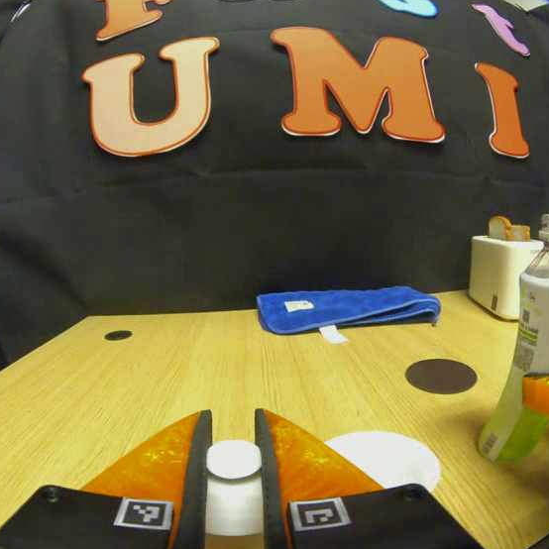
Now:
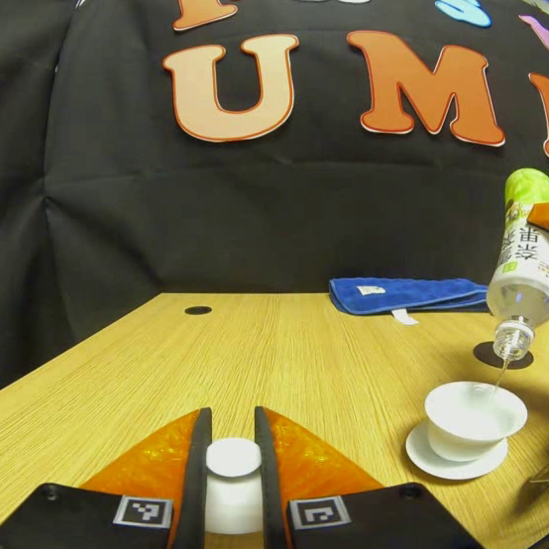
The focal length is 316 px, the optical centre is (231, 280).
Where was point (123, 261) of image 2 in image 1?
[46, 285]
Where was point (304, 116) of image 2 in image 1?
[223, 123]
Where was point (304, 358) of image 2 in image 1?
[214, 387]
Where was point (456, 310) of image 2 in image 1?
[392, 323]
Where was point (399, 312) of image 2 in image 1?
[328, 329]
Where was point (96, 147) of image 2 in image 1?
[15, 167]
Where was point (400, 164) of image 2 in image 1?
[327, 169]
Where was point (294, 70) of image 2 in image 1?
[213, 75]
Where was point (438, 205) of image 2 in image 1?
[371, 210]
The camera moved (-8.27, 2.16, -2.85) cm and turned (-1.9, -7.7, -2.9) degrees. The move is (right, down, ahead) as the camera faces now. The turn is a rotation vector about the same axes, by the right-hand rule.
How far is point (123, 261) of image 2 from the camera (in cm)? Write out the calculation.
Match in image 1: (46, 285)
Lens distortion: too large to triangulate
Depth by eye ~ 74.8 cm
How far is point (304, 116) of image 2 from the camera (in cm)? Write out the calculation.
Match in image 1: (223, 123)
Lens distortion: too large to triangulate
Depth by eye ~ 58.2 cm
